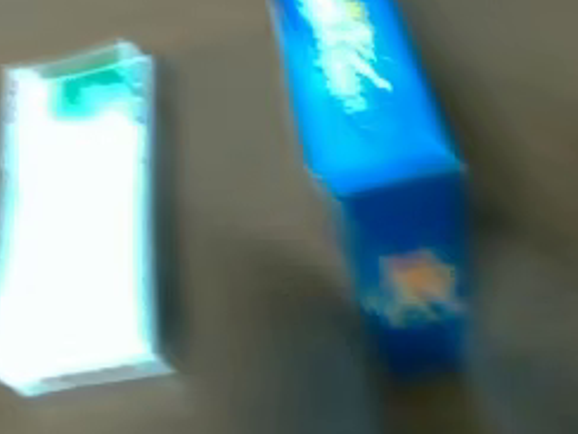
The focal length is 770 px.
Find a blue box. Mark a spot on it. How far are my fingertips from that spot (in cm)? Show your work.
Where the fingertips would meet: pixel (218, 395), depth ≈ 9.5 cm
Blue box: pixel (382, 160), depth ≈ 14.5 cm
Ahead = object depth - fingertip depth = 14.5 - 9.5 = 5.0 cm
Right of the fingertips ≈ 3.1 cm
Down from the fingertips ≈ -2.6 cm
Distance = √(ahead² + right² + down²) = √(5.0² + 3.1² + (-2.6)²) = 6.4 cm
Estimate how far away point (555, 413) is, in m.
0.203
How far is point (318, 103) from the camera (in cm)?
15.6
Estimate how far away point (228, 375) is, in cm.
23.2
